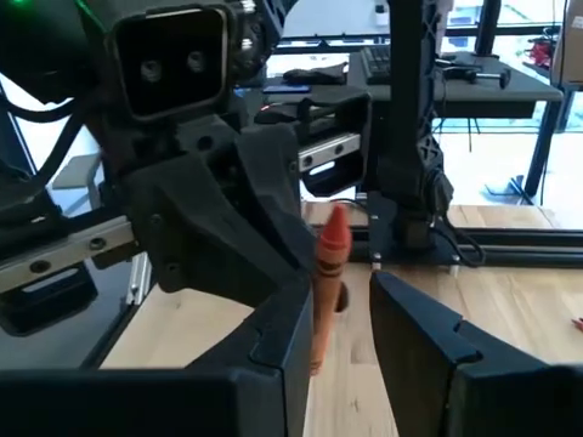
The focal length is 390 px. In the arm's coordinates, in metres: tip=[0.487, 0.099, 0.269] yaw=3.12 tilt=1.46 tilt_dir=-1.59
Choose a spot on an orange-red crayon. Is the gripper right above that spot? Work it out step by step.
Orange-red crayon: pixel (334, 242)
Spot straight below the gripper: (346, 292)
Offset right in the picture: about -0.003 m
Offset up in the picture: about 0.001 m
Picture right, in the arm's axes = (cos(yaw), sin(yaw)) = (cos(3.12), sin(3.12)) = (-1.000, 0.022)
Picture up, in the arm's axes = (-sin(yaw), cos(yaw)) = (-0.022, -1.000)
Move = offset right * picture right + offset up * picture up = -0.003 * (-1.000, 0.022) + 0.001 * (-0.022, -1.000) = (0.003, -0.001) m
Target = tip + move = (0.487, 0.099) + (0.003, -0.001) = (0.490, 0.098) m
Distance to move = sqrt(0.003^2 + (-0.001)^2) = 0.003 m
Lined up (within 0.02 m)? 0.003 < 0.02, so yes
